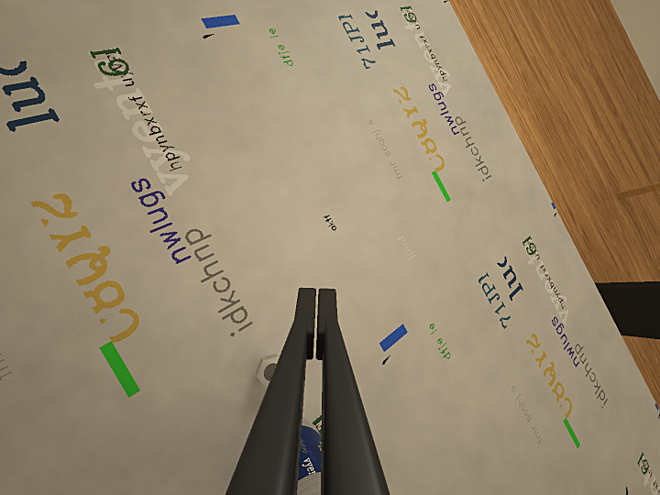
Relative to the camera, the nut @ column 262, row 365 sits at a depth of 0.185m.
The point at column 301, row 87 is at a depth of 0.245m.
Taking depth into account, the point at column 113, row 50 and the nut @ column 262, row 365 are 0.256m apart.
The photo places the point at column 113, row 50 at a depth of 0.193m.
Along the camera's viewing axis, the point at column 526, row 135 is 1.796m out.
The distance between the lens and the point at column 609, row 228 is 1.976m.
